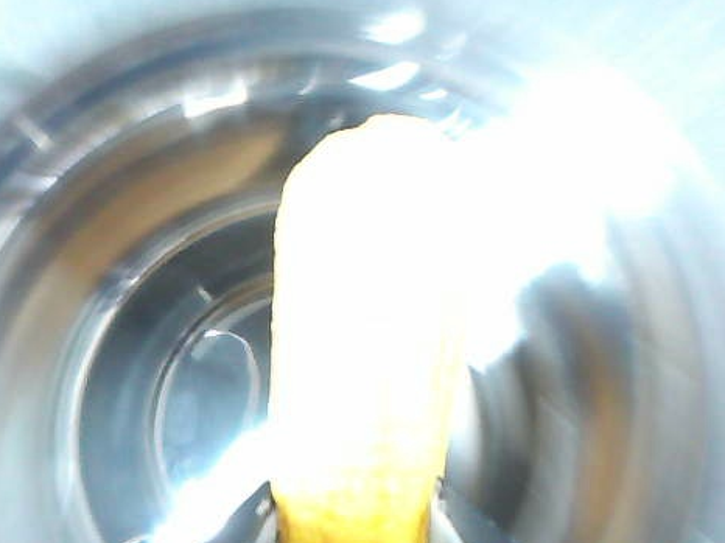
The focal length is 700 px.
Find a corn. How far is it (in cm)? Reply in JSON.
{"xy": [357, 383], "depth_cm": 11.5}
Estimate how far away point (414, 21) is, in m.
0.222
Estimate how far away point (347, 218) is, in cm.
11.3
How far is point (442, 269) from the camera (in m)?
0.116
